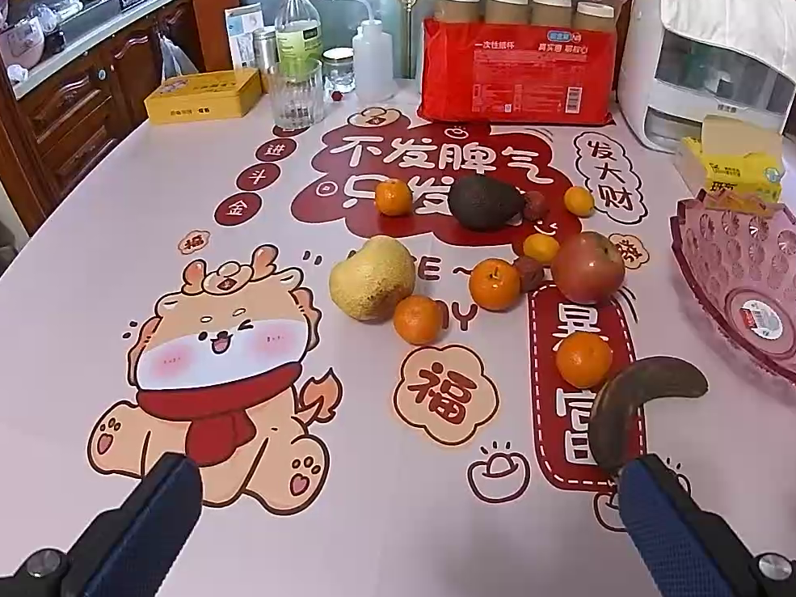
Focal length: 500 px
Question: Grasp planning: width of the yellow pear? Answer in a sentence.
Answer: A gripper closing on the yellow pear needs an opening of about 7.2 centimeters.

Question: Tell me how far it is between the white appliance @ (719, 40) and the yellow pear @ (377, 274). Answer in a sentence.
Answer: Measured point to point, the white appliance @ (719, 40) and the yellow pear @ (377, 274) are 53.0 centimeters apart.

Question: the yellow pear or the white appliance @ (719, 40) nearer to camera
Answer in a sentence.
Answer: The nearer to the camera, of the yellow pear and the white appliance @ (719, 40), is the yellow pear.

